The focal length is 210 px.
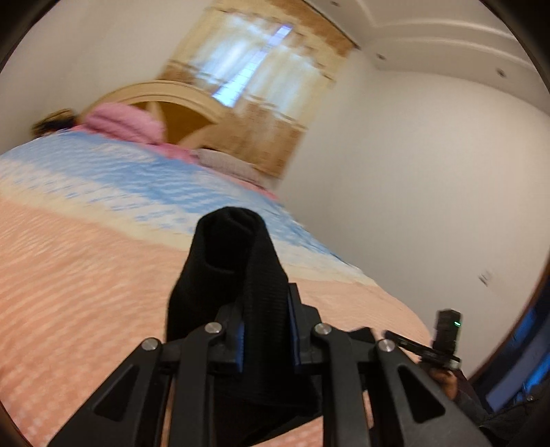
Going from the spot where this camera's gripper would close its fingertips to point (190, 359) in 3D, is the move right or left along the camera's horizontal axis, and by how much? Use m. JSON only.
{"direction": "left", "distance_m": 0.027}

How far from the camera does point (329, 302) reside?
0.53 metres

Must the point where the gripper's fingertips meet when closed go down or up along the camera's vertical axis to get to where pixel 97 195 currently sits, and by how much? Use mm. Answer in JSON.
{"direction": "up", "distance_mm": 135}

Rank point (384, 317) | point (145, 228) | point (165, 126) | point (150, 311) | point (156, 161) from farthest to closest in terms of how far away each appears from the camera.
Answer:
point (165, 126)
point (156, 161)
point (384, 317)
point (145, 228)
point (150, 311)

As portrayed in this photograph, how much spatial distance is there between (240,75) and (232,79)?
0.245 feet

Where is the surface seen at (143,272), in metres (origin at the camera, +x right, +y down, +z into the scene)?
(-0.212, 0.063, 0.307)

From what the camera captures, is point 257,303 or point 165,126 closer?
point 257,303

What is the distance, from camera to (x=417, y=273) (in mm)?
1191

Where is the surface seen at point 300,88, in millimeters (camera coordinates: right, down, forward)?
(306, -1414, 1654)

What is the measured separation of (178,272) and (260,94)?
5.787 ft

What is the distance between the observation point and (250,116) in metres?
1.61

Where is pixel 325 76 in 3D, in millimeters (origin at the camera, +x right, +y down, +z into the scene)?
(575, -1634, 1656)

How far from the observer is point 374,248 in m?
1.54

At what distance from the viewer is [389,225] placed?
4.810 feet

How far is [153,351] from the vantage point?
0.06 metres

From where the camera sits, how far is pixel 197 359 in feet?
0.20

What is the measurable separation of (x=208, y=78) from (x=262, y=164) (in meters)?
0.97

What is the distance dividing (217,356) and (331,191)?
2132mm

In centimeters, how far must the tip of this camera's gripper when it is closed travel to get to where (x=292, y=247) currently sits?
66.0

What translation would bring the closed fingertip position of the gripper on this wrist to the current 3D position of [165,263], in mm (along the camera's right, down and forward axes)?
(-194, 18, 228)

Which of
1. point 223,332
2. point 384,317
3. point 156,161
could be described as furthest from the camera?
point 156,161

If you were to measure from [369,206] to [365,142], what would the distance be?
2.229 ft

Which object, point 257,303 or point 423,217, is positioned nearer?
point 257,303

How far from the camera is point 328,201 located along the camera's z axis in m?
2.05

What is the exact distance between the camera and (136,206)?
46.2 cm

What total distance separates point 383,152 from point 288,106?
97.9 centimetres

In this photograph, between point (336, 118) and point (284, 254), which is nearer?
point (284, 254)
